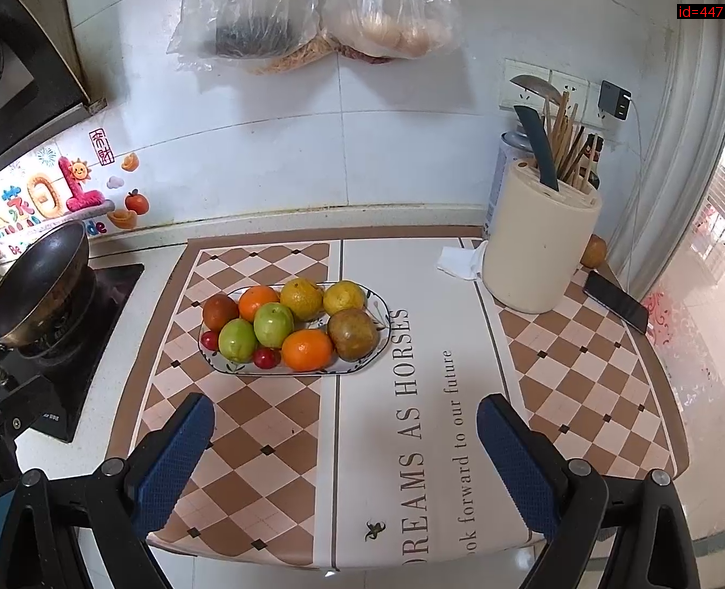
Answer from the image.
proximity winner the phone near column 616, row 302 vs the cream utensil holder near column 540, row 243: the cream utensil holder
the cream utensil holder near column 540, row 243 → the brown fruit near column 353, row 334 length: 278 millimeters
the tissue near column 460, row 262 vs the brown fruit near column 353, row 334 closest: the brown fruit
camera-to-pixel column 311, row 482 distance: 334 millimeters
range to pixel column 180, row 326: 488 millimeters
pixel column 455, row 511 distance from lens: 305 millimeters
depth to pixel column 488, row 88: 441 millimeters
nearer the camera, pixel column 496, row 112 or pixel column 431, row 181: pixel column 496, row 112
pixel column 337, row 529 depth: 296 millimeters
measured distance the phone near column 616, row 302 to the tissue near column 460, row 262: 321 millimeters
